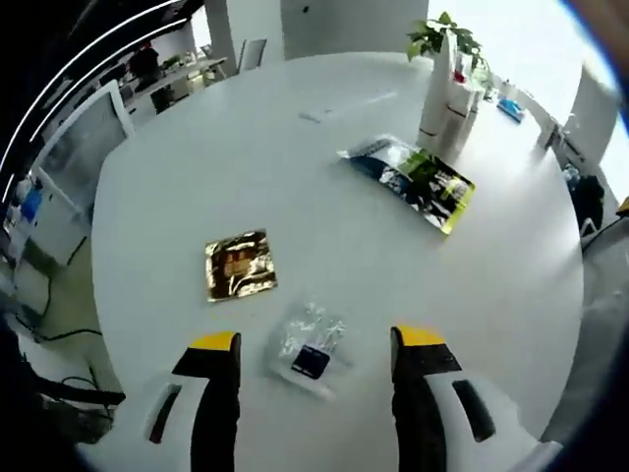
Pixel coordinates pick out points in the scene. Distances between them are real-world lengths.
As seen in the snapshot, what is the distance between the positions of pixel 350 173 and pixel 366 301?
0.145 meters

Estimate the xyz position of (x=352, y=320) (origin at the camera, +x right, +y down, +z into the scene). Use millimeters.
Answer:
(26, 64, 148)

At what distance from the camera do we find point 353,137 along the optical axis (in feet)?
0.906

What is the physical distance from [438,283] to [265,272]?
15.1 centimetres

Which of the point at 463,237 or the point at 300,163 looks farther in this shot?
the point at 300,163

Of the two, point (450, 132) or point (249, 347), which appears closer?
point (249, 347)

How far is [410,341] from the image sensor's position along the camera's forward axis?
0.082m

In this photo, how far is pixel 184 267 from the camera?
0.175 metres

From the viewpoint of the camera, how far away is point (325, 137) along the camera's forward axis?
27.7 centimetres

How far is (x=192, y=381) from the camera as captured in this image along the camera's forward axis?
55 millimetres

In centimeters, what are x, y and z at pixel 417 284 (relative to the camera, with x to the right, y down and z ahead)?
(8.3, 4.1, 15.9)

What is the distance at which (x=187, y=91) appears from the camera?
274.9 centimetres

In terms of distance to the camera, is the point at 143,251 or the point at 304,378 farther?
the point at 143,251

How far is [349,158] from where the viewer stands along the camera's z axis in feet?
0.806

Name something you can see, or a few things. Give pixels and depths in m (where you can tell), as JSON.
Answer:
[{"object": "dark green sachet", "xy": [413, 178], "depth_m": 0.221}, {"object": "power strip", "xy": [348, 106], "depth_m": 0.340}, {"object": "gold sachet", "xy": [239, 266], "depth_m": 0.173}, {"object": "potted plant", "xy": [436, 29]}, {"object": "white round table", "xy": [178, 147], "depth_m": 0.304}, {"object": "small clear sachet", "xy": [309, 350]}]

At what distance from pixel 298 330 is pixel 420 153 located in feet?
0.862

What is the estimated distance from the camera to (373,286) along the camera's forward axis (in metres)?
0.161

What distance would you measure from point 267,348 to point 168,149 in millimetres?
396
